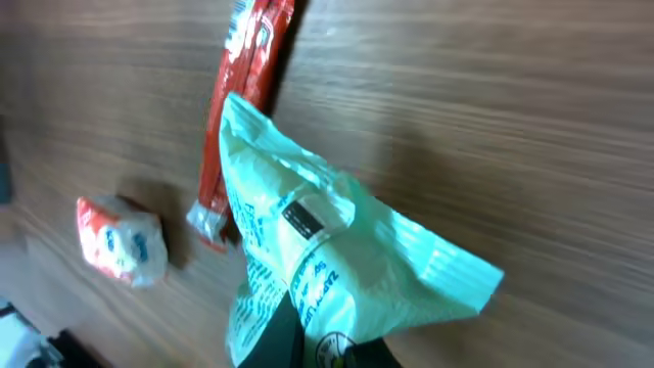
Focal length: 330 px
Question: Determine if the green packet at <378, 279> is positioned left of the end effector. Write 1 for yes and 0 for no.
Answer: 0

